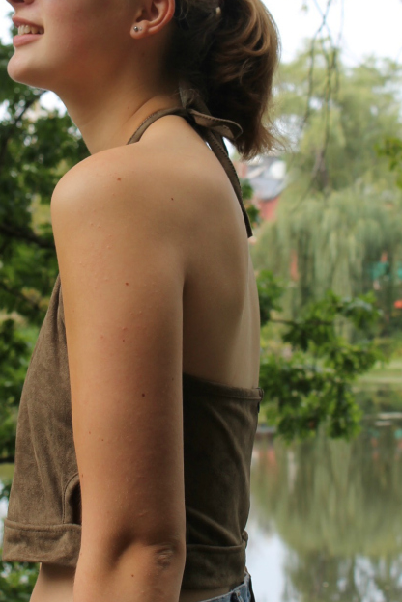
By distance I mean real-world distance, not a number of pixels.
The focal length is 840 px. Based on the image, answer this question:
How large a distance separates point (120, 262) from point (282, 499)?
19.3 feet

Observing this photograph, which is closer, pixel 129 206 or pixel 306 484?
pixel 129 206

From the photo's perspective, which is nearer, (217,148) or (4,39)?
(217,148)

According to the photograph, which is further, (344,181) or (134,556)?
(344,181)

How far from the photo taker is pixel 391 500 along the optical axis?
615 cm

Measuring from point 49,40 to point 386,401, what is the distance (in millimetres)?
7673

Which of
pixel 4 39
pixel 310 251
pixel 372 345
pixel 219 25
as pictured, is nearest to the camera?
pixel 219 25

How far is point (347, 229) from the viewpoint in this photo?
8.75m

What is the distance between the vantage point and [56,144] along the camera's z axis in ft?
9.68

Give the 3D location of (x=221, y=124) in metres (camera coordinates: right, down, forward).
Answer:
(0.02, -0.14, 0.65)

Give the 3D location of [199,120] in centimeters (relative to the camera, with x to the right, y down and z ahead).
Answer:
(0, -14, 63)

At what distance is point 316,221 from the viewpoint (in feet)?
28.3

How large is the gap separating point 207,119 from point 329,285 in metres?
8.12

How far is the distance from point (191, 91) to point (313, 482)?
19.8 ft

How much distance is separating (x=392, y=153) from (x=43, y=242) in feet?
4.48

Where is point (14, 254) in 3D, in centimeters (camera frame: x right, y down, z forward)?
(-70, -18, 314)

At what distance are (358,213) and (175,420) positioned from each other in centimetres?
858

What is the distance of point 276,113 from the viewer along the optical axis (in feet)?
2.97

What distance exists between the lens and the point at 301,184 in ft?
26.9

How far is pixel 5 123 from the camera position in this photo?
2878 mm

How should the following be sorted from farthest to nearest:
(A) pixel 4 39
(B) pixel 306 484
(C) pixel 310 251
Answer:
1. (C) pixel 310 251
2. (B) pixel 306 484
3. (A) pixel 4 39

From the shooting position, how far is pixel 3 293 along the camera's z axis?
3.15 m

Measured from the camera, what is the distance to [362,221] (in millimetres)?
8811
